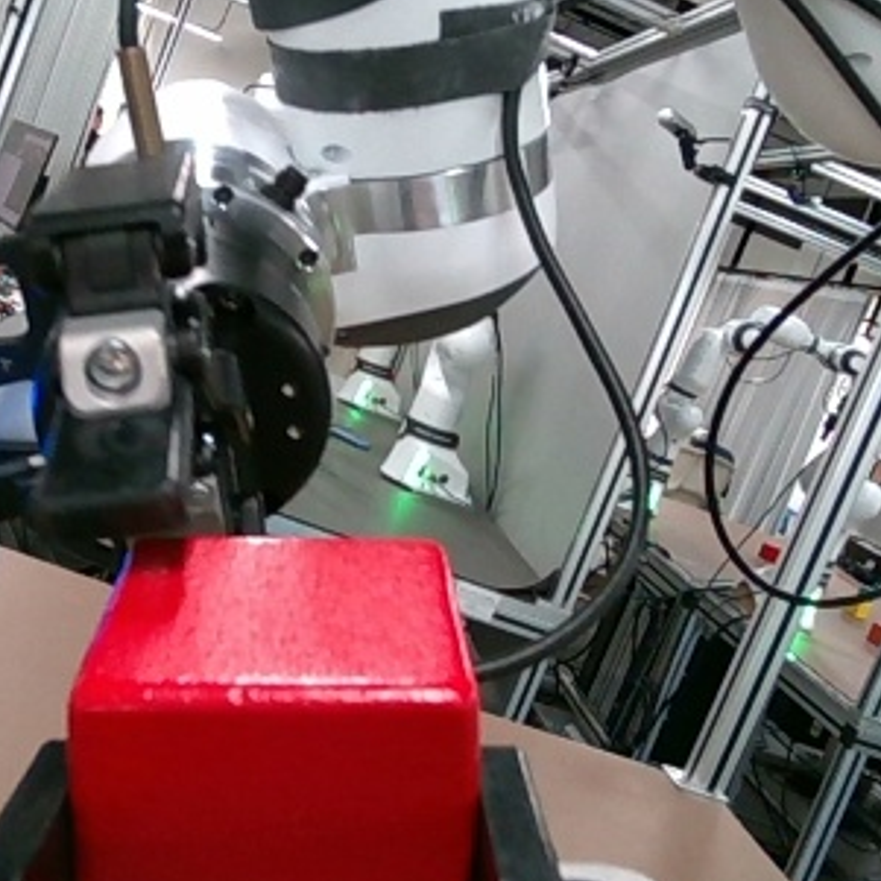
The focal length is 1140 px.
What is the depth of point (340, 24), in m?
0.358
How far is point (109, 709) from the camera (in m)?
0.132
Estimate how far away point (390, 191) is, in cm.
37.7
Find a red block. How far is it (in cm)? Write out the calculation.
Pixel: (273, 700)
Endpoints: (71, 784), (478, 784)
Apparent size = 478 − 71 = 407 px
True size ≈ 4.8 cm
Distance from the camera = focal length × true size / apparent size = 1140 × 4.8 / 407 = 13.4 cm
